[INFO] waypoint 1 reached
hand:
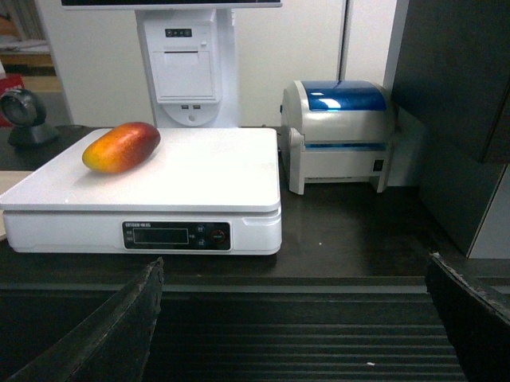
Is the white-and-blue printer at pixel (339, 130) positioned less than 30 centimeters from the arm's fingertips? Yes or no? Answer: no
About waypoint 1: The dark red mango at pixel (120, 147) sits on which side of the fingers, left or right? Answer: left
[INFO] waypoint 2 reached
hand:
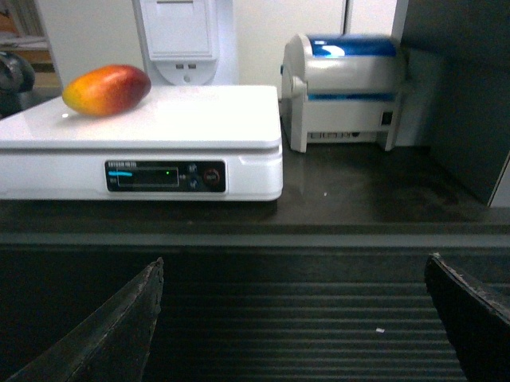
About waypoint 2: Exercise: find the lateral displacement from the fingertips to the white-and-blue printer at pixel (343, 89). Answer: right 10.7 centimeters
